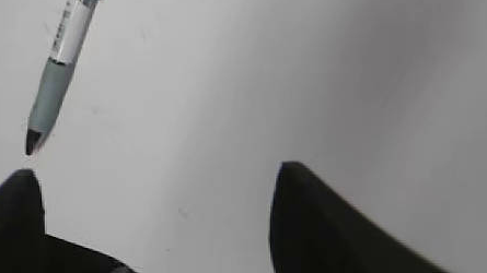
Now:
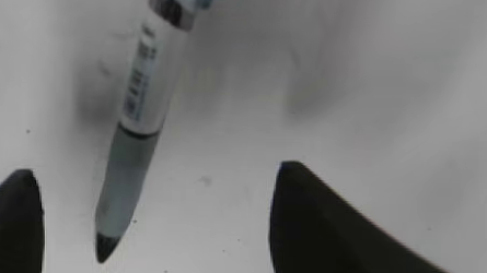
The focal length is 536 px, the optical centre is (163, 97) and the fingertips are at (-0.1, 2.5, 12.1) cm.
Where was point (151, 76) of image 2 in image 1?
[67, 26]
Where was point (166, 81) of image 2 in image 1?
[75, 33]
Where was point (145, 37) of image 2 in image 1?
[66, 7]
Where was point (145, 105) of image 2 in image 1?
[62, 43]
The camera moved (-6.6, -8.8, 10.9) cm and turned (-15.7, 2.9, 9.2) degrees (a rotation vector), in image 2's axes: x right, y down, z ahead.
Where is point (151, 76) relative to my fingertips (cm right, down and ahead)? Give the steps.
Same point in image 1: (67, 26)
Lens distortion: small
With the camera's turn undone = (67, 26) rotated by (15.7, -2.9, -9.2) degrees = (7, -114)
Parallax in y = -114 − 76 = -190 px
Pixels from centre = -114 − 97 = -211 px
Depth = (focal length × move down − pixels from centre × move ahead) ÷ parallax = (536 × (-8.8) − (-211) × 10.9) ÷ (-190) = (-4716.8 − (-2299.9)) ÷ (-190) = -2416.9 ÷ (-190) = 12.7 cm
Right of the camera = (x − centre x) × depth ÷ focal length = (151 − 163) × 12.7 ÷ 536 = -0.3 cm
Down from the camera = (y − centre y) × depth ÷ focal length = (76 − 97) × 12.7 ÷ 536 = -0.5 cm
Offset = (right, down, depth) − fingertips = (-0.3, -0.5, 12.7) − (-0.1, 2.5, 12.1) = (-0.2, -3.0, 0.6) cm
If I closed now, would that point be between the fingertips? no
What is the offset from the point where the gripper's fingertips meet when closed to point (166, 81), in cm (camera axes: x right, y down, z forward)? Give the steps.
Same point in image 1: (75, 33)
Lens distortion: small
With the camera's turn undone = (75, 33) rotated by (15.7, -2.9, -9.2) degrees = (17, -107)
Parallax in y = -107 − 81 = -188 px
Pixels from centre = -107 − 97 = -204 px
Depth = (focal length × move down − pixels from centre × move ahead) ÷ parallax = (536 × (-8.8) − (-204) × 10.9) ÷ (-188) = (-4716.8 − (-2223.6)) ÷ (-188) = -2493.2 ÷ (-188) = 13.3 cm
Right of the camera = (x − centre x) × depth ÷ focal length = (166 − 163) × 13.3 ÷ 536 = 0.1 cm
Down from the camera = (y − centre y) × depth ÷ focal length = (81 − 97) × 13.3 ÷ 536 = -0.4 cm
Offset = (right, down, depth) − fingertips = (0.1, -0.4, 13.3) − (-0.1, 2.5, 12.1) = (0.2, -2.9, 1.2) cm
If I closed now, would that point be between the fingertips? no
